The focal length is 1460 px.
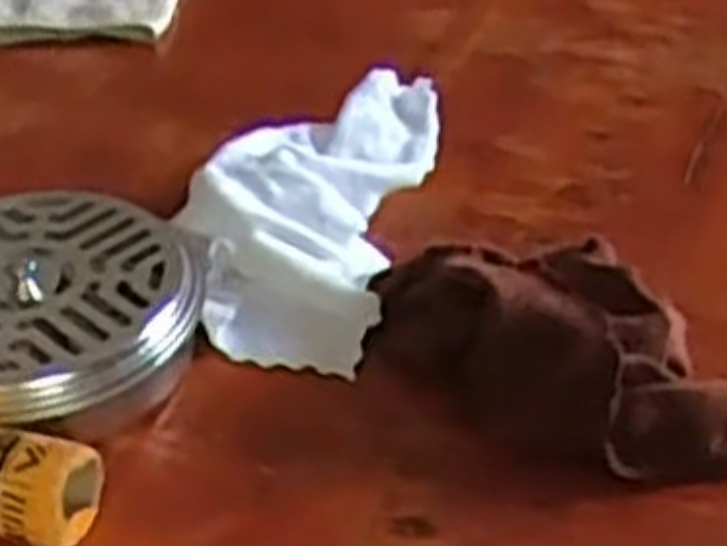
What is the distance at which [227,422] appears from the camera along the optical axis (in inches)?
22.57

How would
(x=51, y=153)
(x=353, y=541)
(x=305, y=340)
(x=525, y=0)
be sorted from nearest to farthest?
(x=353, y=541) < (x=305, y=340) < (x=51, y=153) < (x=525, y=0)

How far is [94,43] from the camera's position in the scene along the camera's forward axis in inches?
32.72

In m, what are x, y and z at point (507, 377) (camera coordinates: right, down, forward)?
(0.053, 0.038, 0.545)

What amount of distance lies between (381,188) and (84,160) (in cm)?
16.5

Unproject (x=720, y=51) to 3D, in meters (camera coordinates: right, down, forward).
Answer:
(0.186, -0.116, 0.787)

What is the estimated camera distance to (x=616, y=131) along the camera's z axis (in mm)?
732

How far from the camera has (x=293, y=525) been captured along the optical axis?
529mm

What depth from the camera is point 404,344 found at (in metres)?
0.592

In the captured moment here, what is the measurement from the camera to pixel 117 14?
83.0cm

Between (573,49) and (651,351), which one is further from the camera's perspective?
(573,49)

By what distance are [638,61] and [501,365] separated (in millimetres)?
299

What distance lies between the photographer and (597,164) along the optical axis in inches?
27.98

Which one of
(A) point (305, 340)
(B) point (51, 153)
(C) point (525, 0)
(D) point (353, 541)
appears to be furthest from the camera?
(C) point (525, 0)

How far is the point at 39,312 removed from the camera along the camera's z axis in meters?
0.572

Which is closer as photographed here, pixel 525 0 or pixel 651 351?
pixel 651 351

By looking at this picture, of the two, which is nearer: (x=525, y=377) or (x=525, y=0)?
(x=525, y=377)

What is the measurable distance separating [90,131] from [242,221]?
17.2 cm

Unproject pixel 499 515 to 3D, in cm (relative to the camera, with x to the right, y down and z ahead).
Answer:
(4.8, 8.6, 52.4)

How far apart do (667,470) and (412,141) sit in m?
0.224

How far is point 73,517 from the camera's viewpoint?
1.696 feet

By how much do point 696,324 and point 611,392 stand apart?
96mm

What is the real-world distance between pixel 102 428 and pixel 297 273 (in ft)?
0.351
